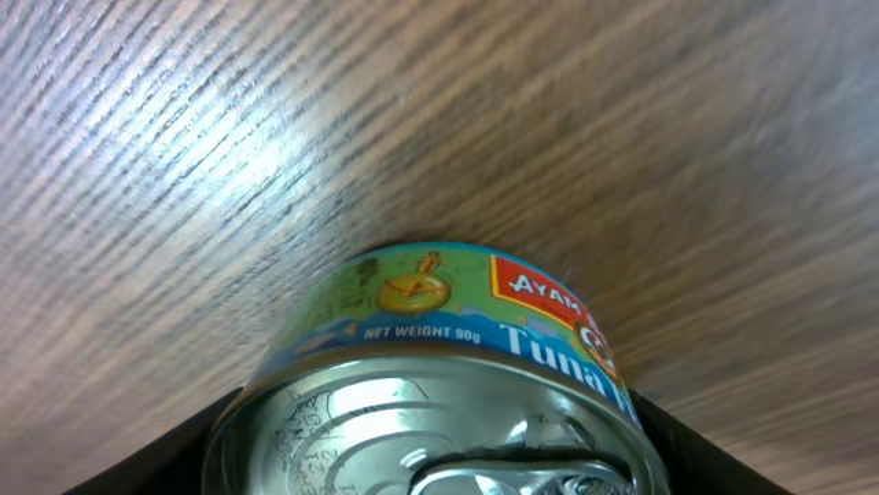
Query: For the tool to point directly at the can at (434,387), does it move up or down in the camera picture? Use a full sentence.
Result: To aim directly at the can at (434,387), the end effector must shift, in its own camera frame, up.
